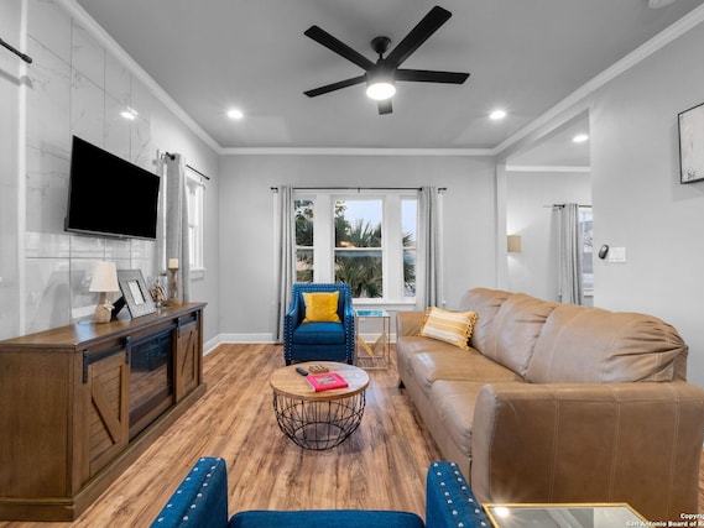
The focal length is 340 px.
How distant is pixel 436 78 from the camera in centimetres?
251

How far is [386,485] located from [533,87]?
3.54m

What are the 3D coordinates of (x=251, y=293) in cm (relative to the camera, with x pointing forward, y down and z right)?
(483, 43, -145)

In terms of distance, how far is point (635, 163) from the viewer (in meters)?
2.81

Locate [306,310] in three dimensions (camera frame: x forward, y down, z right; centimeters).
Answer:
(414, 57, -57)

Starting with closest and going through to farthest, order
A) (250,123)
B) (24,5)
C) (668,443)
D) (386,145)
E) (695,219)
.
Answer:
(668,443) → (24,5) → (695,219) → (250,123) → (386,145)

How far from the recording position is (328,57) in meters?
2.69

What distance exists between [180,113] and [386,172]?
2.73 metres

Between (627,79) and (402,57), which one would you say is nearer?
(402,57)

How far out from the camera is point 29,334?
1.76m

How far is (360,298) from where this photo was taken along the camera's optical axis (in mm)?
5078

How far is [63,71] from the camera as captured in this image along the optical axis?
80.6 inches

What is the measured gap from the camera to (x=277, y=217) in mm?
4740

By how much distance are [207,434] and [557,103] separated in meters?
4.44

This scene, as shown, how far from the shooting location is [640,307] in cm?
276

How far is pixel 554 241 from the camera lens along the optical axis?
567 cm

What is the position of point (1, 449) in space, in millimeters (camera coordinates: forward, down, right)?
(1506, 862, -1629)

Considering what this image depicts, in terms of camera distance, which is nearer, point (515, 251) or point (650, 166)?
point (650, 166)

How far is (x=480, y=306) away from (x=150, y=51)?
3370 millimetres

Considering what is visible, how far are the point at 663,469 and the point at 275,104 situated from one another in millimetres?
3779

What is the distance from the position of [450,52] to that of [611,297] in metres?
2.45

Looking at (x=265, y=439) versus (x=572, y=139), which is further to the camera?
(x=572, y=139)

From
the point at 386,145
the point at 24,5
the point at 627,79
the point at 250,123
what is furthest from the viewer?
the point at 386,145
